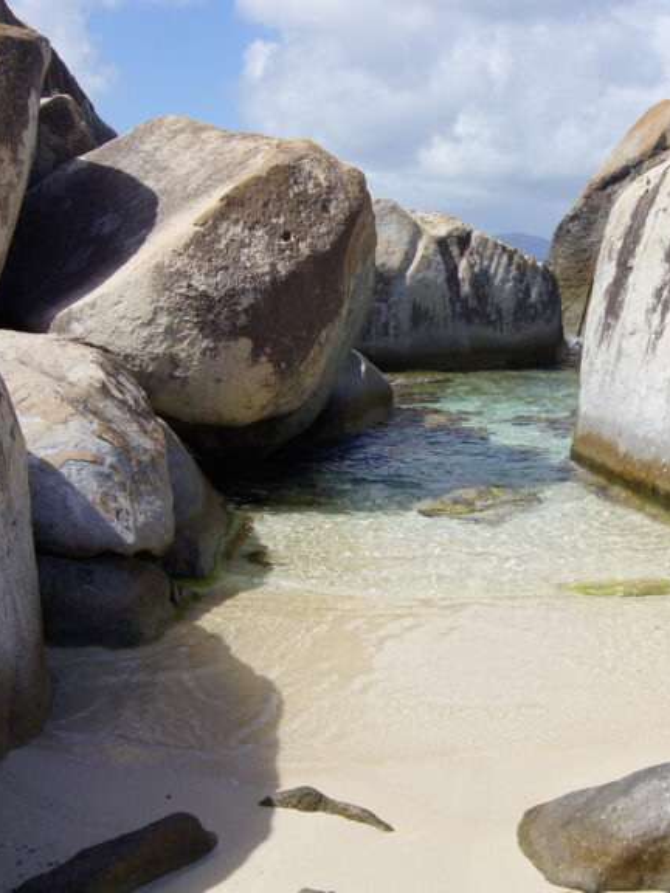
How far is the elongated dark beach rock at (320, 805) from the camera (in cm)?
307.0
